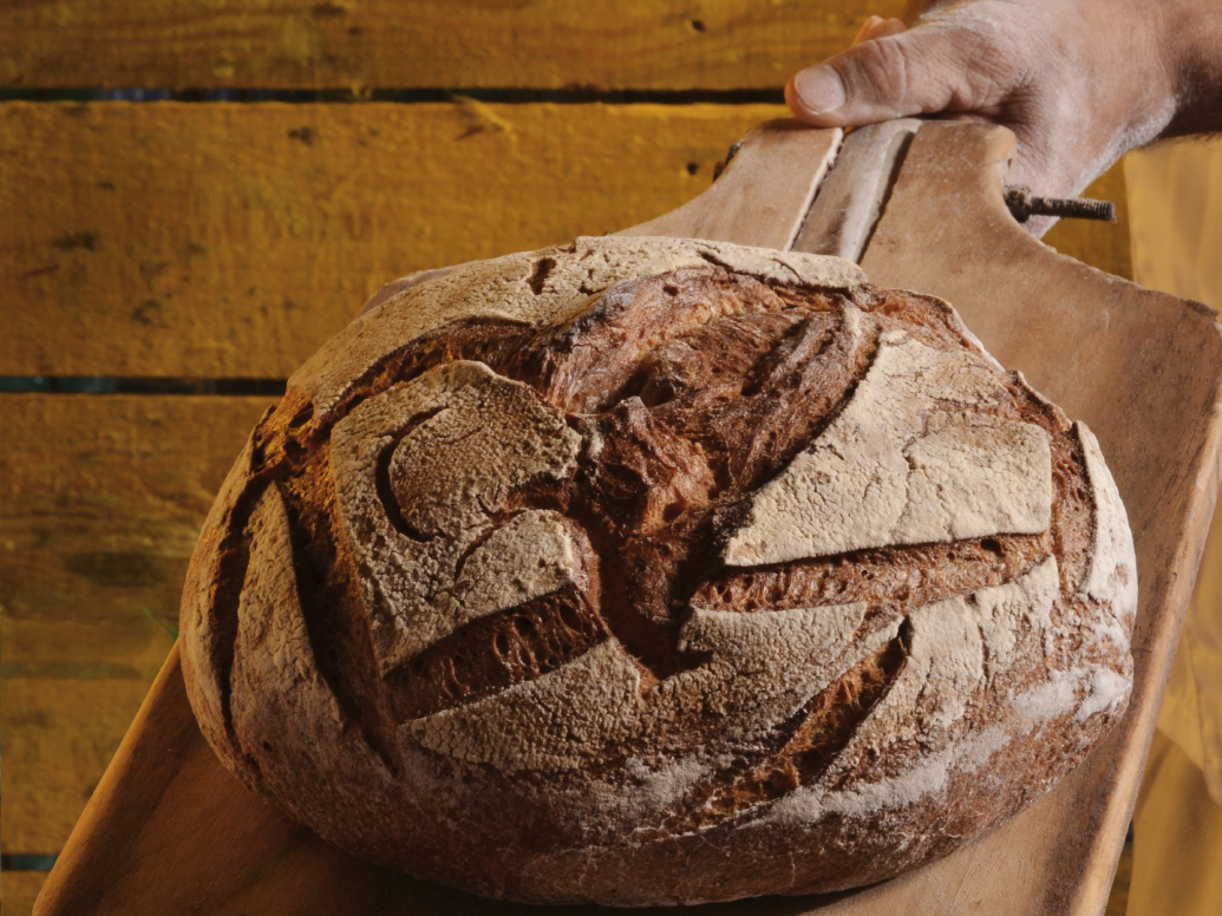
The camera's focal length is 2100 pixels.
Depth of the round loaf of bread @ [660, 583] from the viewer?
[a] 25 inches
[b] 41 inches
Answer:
[a] 25 inches
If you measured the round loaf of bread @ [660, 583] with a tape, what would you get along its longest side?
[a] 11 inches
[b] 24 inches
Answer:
[a] 11 inches
